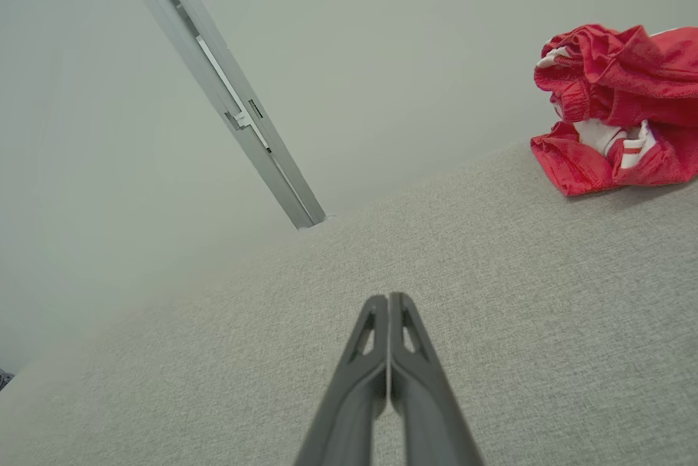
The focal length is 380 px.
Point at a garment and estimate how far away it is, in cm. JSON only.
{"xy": [687, 100], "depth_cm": 22.7}
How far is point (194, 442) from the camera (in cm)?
25.4
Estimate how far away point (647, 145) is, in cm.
23.5
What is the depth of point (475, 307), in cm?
23.8
